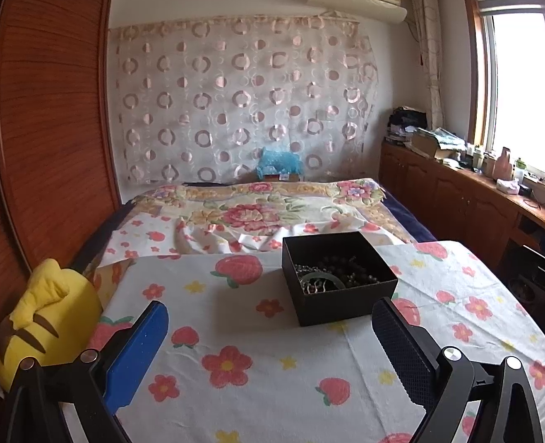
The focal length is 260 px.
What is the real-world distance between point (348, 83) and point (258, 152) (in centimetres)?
100.9

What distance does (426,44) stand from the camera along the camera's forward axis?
1.485m

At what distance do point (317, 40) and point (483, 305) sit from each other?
2188mm

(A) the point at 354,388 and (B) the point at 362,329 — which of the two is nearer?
(A) the point at 354,388

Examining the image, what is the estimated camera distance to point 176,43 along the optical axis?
1.601m

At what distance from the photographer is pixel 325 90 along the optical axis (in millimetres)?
1928

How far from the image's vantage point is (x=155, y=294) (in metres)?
0.339

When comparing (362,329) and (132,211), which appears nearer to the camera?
(362,329)

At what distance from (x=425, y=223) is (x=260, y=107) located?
1.591m

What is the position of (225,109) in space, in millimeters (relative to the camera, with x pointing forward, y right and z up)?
(1924, -380, 916)

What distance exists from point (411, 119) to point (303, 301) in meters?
2.207

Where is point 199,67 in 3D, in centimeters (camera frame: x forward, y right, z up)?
(173.0, -58.4, 125.2)

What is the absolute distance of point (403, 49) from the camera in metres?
1.775

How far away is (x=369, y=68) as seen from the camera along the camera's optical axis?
1.850 m

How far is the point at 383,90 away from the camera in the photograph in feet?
6.418

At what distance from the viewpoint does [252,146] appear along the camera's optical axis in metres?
2.105

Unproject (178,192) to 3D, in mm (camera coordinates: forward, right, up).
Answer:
(1384, -537, 169)

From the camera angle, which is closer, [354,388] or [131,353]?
[131,353]

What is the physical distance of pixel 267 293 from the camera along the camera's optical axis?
0.353 metres

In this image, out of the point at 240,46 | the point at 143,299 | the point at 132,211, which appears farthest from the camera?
the point at 240,46

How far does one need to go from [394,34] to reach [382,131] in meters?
1.016

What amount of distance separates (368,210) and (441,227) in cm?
70.7

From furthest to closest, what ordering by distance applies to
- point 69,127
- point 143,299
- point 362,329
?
point 69,127
point 143,299
point 362,329
